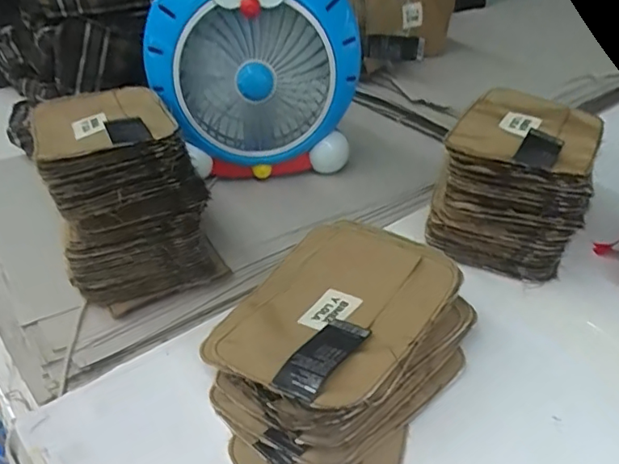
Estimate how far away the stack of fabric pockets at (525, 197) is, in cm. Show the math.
Edges: (537, 96), (490, 271)
True size ≈ 19.3 cm
Size in pixels = √((537 - 490)² + (271 - 96)²) = 181 px
Focal length ≈ 560 px
Depth = focal length × true size / size in pixels = 560 × 19.3 / 181 = 59.7 cm
